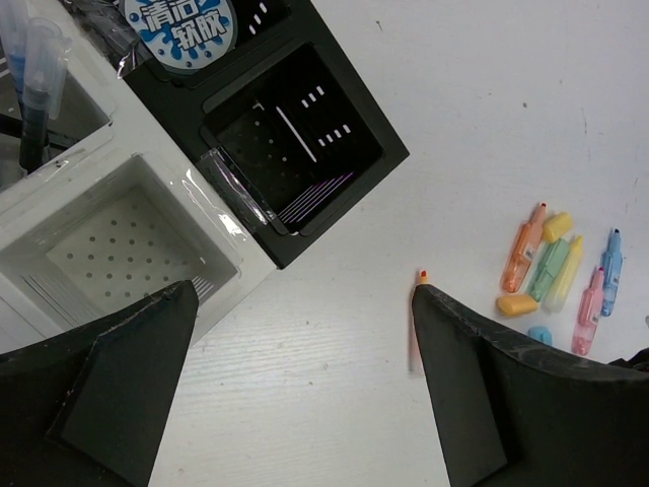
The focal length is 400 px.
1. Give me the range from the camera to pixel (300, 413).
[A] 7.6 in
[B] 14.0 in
[B] 14.0 in
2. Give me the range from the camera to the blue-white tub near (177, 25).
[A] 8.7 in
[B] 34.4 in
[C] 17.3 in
[A] 8.7 in
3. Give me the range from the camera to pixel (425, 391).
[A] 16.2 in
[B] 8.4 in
[A] 16.2 in
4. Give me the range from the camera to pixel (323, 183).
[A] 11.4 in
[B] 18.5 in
[A] 11.4 in
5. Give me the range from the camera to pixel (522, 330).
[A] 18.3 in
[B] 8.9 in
[A] 18.3 in
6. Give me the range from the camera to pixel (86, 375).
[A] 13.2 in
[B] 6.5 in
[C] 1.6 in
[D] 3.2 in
[D] 3.2 in
